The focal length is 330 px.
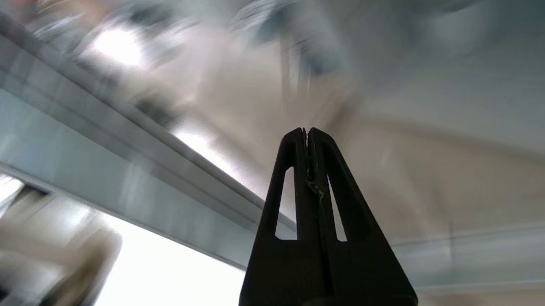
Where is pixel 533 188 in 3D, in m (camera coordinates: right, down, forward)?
(0.268, 0.036, 0.330)

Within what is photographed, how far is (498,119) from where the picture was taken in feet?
1.133

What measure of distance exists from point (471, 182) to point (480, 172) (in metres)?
0.014

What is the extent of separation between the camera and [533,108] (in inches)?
12.87

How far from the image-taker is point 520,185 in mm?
338

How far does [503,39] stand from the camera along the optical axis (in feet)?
1.230

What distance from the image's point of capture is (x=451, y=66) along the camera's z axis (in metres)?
0.403

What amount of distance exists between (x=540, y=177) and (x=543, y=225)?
1.93 inches

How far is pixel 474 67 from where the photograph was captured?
38.4 cm

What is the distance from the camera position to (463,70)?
39.2 centimetres

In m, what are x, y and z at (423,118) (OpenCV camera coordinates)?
(0.186, -0.043, 0.402)

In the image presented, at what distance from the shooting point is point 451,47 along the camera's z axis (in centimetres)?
40.8

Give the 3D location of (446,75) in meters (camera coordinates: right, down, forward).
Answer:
(0.215, -0.096, 0.402)

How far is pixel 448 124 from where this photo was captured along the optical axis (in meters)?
0.380

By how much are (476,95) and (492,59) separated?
4.8 cm
